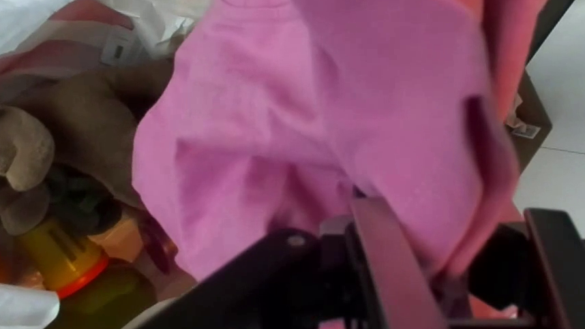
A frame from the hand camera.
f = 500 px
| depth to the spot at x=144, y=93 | 36.1 cm |
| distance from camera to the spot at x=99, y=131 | 33.5 cm |
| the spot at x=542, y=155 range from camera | 157.4 cm |
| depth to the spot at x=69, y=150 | 34.1 cm |
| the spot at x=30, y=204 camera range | 34.0 cm |
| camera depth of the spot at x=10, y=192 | 33.4 cm |
